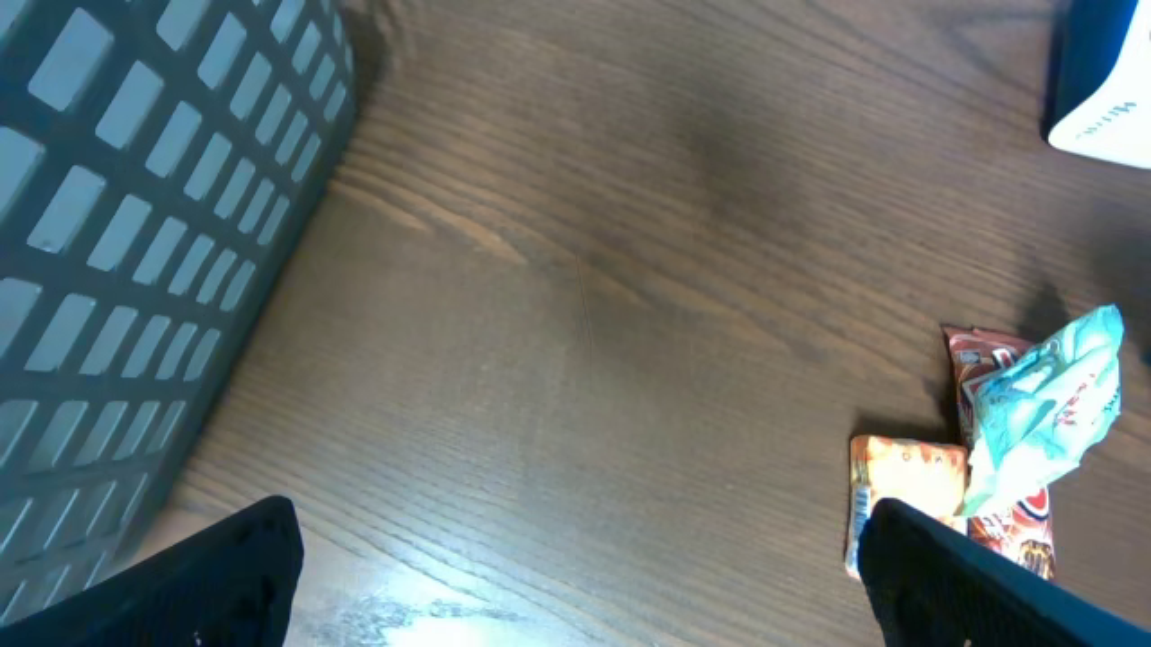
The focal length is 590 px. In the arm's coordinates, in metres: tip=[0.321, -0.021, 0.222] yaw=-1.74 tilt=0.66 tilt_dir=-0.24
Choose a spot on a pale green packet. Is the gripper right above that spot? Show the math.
Pale green packet: pixel (1045, 403)
Going straight down, the gripper lands at: (551, 469)
Offset right in the image: about 0.249 m
Offset up in the image: about 0.037 m
Image right, in the arm's axes = (cos(yaw), sin(yaw)) = (cos(-1.74), sin(-1.74)) = (-0.168, -0.986)
Image up, in the arm's axes = (-sin(yaw), cos(yaw)) = (0.986, -0.168)
Move = offset right * image right + offset up * image up = 0.249 * (-0.168, -0.986) + 0.037 * (0.986, -0.168) = (-0.005, -0.252) m
Target = tip + move = (0.321, -0.021) + (-0.005, -0.252) = (0.316, -0.273) m
Distance to move = sqrt((-0.005)^2 + (-0.252)^2) = 0.252 m
Lined up (within 0.02 m)? 0.252 >= 0.02, so no
